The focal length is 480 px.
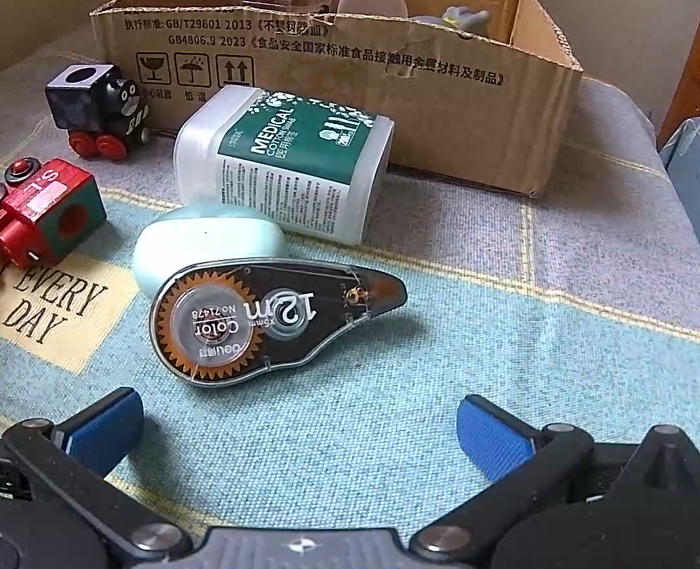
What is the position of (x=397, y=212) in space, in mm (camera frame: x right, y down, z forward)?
(23, -34, 227)

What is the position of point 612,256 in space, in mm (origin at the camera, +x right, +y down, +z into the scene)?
(135, -14, 223)

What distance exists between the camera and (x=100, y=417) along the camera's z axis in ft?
0.344

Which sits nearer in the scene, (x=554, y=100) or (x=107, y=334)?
(x=107, y=334)

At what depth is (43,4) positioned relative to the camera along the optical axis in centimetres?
39.7

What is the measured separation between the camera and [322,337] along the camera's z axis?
0.159 metres

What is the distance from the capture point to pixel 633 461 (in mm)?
71

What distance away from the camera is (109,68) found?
8.48 inches

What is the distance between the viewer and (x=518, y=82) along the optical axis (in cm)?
19.6

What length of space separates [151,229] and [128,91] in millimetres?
99

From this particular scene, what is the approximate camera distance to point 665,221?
254 mm

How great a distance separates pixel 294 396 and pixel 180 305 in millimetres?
47

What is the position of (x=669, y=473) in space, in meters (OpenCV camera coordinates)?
(0.060, 0.034, 0.071)

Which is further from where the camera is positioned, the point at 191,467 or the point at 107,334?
the point at 107,334

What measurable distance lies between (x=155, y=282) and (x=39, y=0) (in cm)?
47.3

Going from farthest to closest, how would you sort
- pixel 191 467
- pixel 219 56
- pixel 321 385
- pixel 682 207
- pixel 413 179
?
pixel 682 207 → pixel 413 179 → pixel 219 56 → pixel 321 385 → pixel 191 467

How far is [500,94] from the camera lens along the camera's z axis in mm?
201

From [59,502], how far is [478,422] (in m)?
0.107

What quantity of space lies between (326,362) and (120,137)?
0.549ft

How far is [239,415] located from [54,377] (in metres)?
0.070

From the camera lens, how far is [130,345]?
0.162 meters

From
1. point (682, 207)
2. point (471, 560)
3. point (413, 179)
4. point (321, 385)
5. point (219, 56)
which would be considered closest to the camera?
point (471, 560)

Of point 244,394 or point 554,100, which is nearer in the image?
point 244,394
